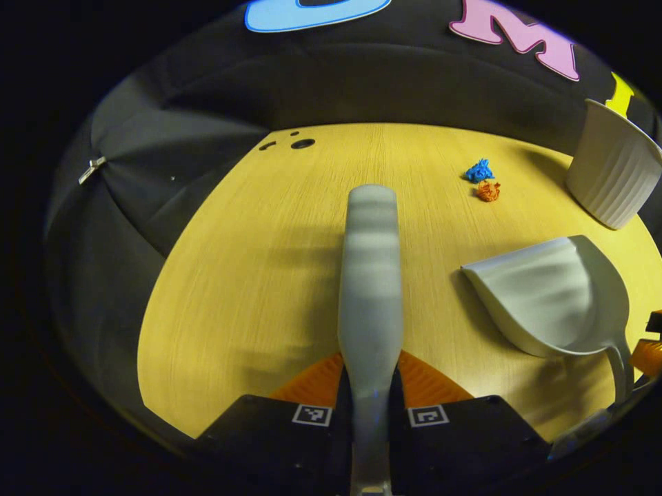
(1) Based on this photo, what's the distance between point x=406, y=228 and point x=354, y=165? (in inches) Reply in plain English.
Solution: 6.7 inches
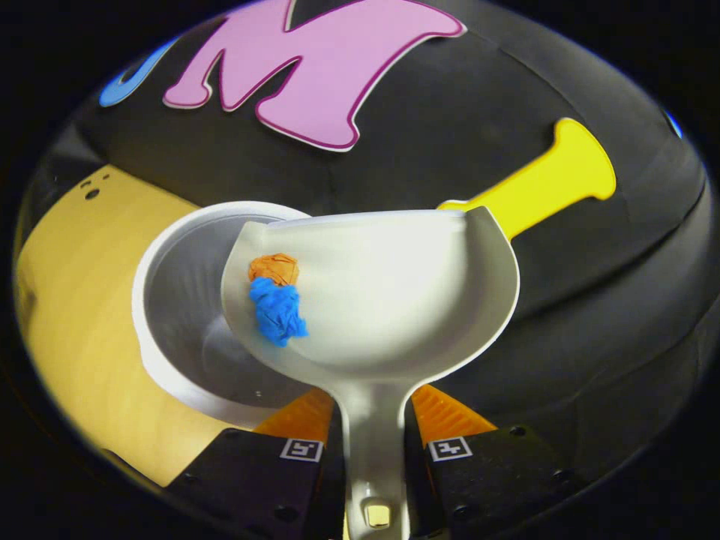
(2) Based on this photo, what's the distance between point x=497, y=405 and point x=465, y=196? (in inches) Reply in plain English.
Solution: 24.0 inches
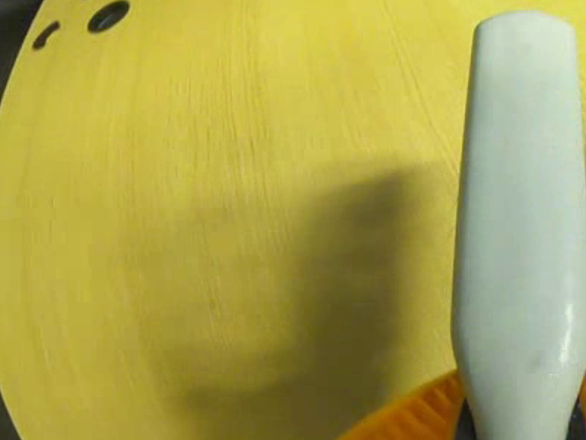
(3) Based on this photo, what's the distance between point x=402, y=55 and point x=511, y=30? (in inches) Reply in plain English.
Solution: 8.0 inches
